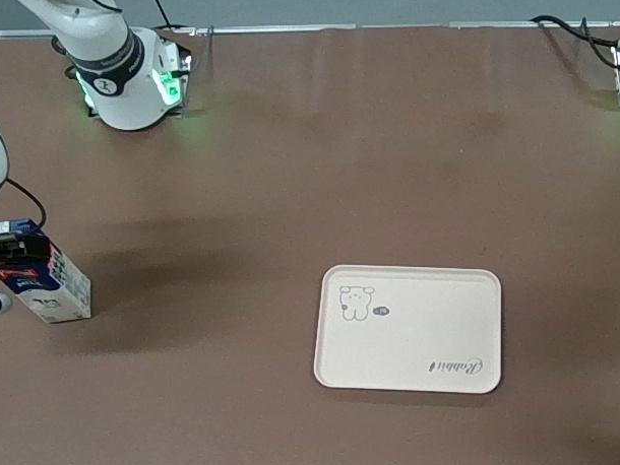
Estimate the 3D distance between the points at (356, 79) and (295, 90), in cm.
12.1
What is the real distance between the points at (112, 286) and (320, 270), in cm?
36.6
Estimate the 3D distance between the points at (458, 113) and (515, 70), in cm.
15.5
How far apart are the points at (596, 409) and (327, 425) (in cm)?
43.2
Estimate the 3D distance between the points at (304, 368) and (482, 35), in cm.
76.7
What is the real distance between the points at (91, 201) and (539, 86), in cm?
87.5
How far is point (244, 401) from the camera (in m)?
1.096
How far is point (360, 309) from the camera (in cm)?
114.6
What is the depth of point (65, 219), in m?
1.221
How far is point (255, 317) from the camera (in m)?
1.145
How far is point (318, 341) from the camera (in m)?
1.130
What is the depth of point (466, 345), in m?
1.118
